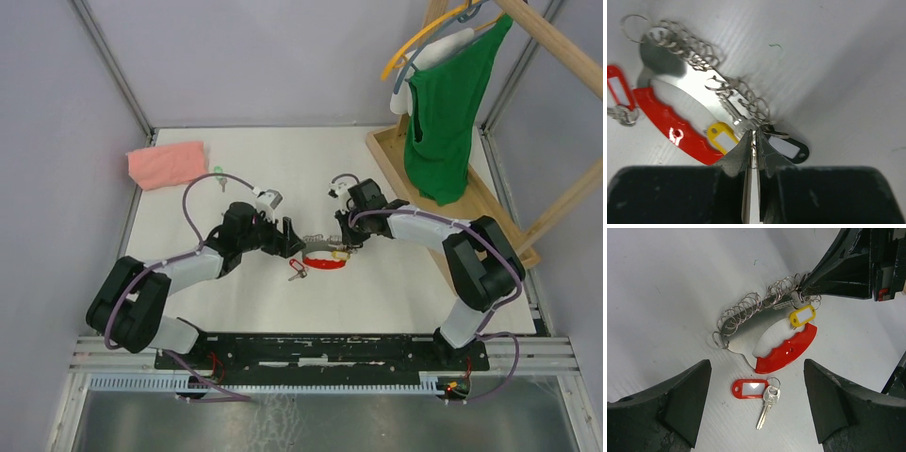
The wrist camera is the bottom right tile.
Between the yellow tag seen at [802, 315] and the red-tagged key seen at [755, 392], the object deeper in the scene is the yellow tag.
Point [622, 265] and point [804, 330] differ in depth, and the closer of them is point [622, 265].
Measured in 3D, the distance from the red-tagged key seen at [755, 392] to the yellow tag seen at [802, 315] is 122 millimeters.
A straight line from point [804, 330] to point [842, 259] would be 110 millimeters long.
